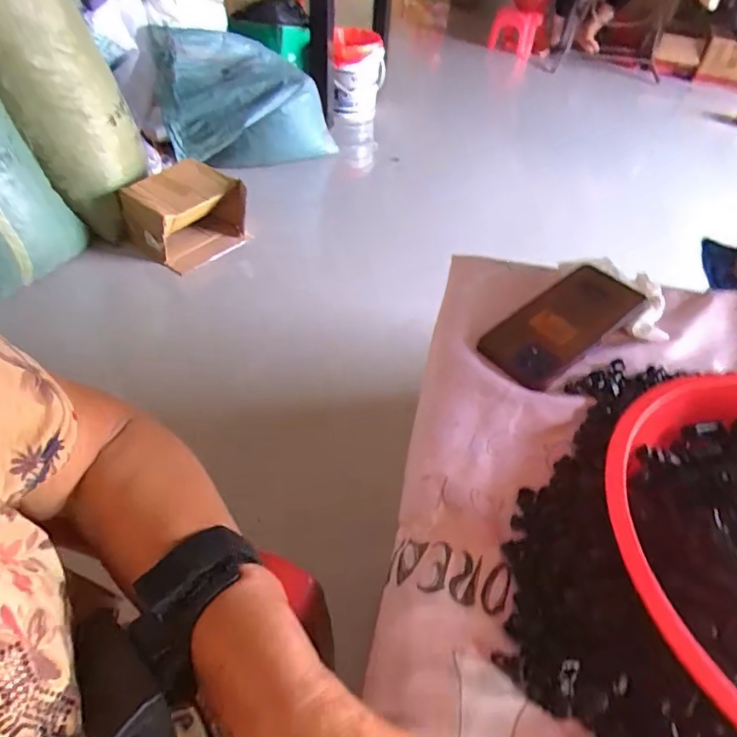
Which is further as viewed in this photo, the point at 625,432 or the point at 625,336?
the point at 625,336

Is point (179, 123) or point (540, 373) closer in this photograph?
point (540, 373)

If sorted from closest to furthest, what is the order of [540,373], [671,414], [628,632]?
[628,632] → [671,414] → [540,373]

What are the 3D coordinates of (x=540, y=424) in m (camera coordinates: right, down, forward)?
(0.138, 0.045, 0.399)

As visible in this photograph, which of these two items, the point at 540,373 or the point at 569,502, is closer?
the point at 569,502

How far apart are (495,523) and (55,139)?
1260 millimetres

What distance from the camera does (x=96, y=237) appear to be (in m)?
1.251

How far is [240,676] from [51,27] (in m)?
1.276

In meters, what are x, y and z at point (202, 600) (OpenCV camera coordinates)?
(-0.075, 0.104, 0.223)

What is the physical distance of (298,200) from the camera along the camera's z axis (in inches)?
57.85

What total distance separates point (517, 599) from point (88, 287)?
1382 mm

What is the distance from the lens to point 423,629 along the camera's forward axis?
29.6 cm

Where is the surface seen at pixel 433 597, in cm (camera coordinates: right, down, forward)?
(4.0, 14.1, 30.6)

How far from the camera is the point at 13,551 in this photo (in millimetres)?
217

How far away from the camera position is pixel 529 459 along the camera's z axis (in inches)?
14.82

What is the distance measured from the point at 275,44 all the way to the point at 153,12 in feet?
0.936

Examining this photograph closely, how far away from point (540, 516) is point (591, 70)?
204.9 cm

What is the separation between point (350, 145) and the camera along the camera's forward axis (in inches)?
58.37

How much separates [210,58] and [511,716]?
4.222 ft

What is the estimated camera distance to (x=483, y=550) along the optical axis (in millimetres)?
328

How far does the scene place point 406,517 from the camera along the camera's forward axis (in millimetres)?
350

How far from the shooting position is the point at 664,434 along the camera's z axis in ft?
1.068

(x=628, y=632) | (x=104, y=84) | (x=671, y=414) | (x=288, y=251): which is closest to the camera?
(x=628, y=632)
